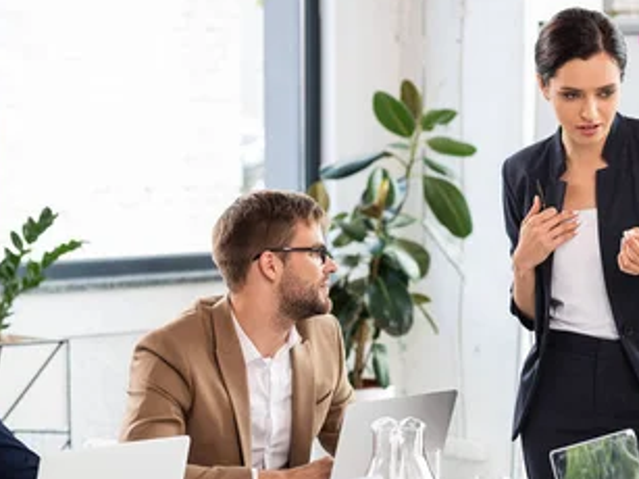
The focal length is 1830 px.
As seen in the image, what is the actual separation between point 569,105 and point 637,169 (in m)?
0.20

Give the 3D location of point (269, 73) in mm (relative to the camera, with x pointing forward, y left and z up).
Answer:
(6778, 183, 608)

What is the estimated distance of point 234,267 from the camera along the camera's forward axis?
11.9ft

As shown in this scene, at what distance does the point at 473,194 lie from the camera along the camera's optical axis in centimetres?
646

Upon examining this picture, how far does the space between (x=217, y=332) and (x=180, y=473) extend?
0.58 metres

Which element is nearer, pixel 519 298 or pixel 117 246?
pixel 519 298

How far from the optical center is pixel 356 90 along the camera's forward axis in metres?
6.74

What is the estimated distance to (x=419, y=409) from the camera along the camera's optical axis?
130 inches

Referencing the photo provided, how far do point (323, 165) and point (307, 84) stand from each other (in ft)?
1.00

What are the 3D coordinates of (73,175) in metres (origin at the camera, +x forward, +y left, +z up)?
(6.31, 0.84, 0.22)

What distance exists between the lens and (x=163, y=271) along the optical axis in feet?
21.2

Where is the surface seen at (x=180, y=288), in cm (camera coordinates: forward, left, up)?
(647, 49, -17)

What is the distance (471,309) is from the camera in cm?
648

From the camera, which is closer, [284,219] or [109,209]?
[284,219]

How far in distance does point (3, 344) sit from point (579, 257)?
2250 mm

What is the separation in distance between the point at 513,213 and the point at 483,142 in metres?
2.53

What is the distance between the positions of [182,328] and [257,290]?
0.17 metres

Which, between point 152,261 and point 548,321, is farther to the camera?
point 152,261

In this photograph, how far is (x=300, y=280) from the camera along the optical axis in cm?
359

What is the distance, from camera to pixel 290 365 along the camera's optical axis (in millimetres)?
3643

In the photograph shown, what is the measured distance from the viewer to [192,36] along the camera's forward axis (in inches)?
259
